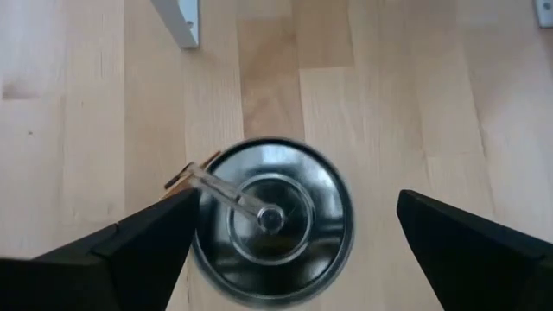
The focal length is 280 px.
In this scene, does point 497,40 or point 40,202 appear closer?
point 40,202

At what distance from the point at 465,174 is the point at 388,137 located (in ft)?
0.217

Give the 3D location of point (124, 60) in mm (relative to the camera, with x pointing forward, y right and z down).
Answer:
(224, -121, -75)

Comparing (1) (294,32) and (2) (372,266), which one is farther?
(1) (294,32)

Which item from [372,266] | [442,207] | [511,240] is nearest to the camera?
[511,240]

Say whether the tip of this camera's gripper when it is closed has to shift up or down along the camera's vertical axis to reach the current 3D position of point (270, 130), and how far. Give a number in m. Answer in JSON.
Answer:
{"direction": "up", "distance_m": 0.037}

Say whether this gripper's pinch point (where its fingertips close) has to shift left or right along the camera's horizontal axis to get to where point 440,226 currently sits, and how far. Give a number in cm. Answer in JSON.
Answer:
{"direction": "right", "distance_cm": 3.8}

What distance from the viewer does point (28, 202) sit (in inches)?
8.15

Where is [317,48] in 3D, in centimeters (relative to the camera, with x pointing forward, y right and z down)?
(22.9, 3.4, -8.6)

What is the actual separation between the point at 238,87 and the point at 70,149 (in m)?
0.137

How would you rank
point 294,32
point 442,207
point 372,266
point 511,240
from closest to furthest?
point 511,240 < point 442,207 < point 372,266 < point 294,32

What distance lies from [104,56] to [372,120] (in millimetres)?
221

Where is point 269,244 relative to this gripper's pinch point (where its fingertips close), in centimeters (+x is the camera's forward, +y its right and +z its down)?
(9.4, -1.5, 4.7)

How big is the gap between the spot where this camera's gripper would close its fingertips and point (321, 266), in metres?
0.116

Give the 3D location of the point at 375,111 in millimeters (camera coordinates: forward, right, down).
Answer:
(223, 79, -34)

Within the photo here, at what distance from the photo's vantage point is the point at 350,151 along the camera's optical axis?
218 millimetres

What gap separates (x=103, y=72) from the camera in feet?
0.729

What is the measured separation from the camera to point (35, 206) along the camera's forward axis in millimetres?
207

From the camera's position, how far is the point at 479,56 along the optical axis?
230mm

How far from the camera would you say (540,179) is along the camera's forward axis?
0.716ft

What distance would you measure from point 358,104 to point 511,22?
0.151m

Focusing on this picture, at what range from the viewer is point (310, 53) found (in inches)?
8.98

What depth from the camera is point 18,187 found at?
20.8 centimetres

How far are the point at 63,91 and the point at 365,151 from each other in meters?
0.241

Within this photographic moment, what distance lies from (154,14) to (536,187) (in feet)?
1.099

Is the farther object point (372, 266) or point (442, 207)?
point (372, 266)

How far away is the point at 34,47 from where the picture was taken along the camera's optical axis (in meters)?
0.224
